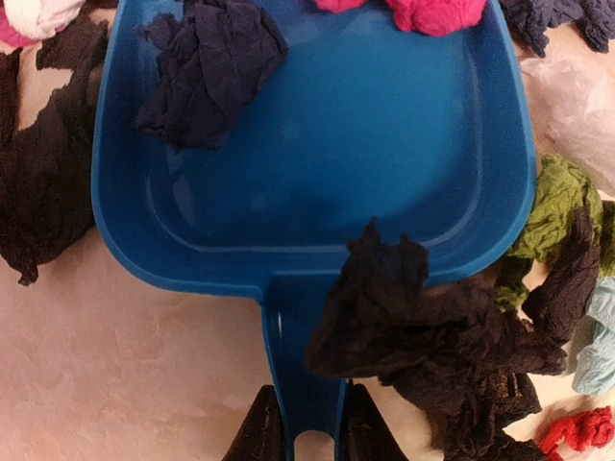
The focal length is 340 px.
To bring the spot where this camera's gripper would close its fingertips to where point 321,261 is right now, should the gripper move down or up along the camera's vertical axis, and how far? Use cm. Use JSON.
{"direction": "up", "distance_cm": 4.3}

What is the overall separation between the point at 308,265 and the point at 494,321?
45mm

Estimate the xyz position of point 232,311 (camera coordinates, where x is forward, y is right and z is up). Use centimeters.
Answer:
(9.9, -2.3, -2.4)

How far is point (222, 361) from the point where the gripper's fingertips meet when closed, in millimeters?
30

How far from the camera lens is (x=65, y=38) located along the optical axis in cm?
9.6

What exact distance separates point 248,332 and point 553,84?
12.6cm

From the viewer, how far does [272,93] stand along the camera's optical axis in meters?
0.094

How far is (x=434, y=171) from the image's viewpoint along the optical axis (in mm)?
91

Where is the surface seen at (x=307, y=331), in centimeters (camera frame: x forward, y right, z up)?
(7.5, 0.0, -2.3)

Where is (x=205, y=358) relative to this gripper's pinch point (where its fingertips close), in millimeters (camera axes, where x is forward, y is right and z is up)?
(5, -34, 10)

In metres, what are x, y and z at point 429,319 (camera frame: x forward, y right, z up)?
(0.063, 0.024, -0.017)

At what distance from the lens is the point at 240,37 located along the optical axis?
7.7cm

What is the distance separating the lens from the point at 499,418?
3.04 inches

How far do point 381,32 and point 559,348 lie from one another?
0.335ft

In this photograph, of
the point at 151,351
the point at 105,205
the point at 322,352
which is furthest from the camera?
the point at 151,351

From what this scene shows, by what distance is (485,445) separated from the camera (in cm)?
7.2

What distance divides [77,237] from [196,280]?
5.9 cm

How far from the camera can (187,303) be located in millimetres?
100

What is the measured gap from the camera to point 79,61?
0.100 meters

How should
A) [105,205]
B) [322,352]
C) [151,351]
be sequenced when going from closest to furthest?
[322,352], [105,205], [151,351]

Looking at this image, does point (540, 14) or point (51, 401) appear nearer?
point (540, 14)

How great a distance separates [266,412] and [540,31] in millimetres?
148

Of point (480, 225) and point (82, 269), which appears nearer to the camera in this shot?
point (480, 225)

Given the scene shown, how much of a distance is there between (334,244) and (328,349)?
0.039 m

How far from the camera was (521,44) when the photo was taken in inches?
3.62

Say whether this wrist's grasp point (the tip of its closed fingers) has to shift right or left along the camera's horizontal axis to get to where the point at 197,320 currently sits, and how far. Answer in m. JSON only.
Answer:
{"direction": "left", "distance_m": 0.036}

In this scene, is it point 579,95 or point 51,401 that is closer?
point 579,95
